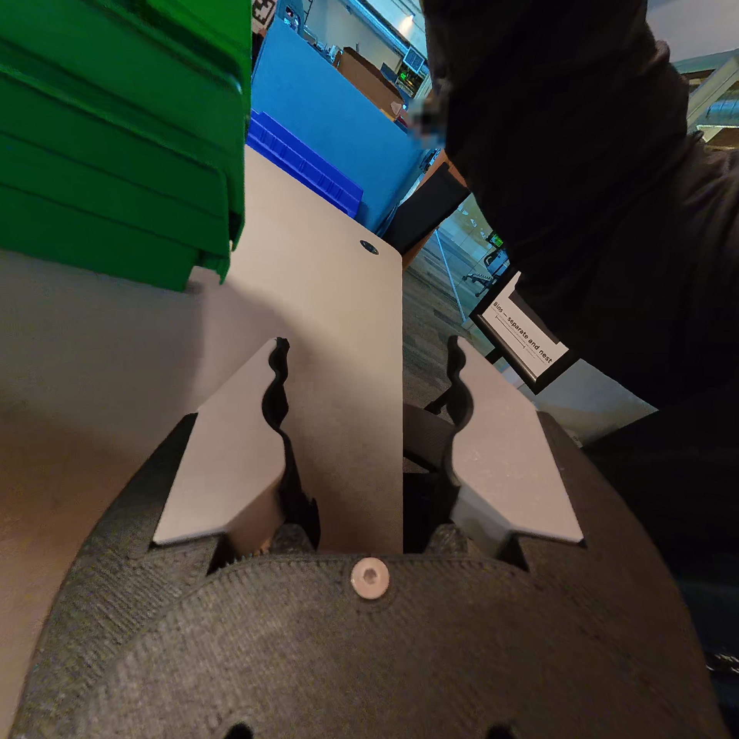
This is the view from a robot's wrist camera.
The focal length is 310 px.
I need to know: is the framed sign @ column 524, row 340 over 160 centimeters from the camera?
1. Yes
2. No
2
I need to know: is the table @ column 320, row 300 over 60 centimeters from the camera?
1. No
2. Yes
1
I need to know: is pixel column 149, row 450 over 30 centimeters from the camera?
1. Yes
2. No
2
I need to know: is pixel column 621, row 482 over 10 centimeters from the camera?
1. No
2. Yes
2
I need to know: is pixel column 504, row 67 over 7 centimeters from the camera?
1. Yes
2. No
1
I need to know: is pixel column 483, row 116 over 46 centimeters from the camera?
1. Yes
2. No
2
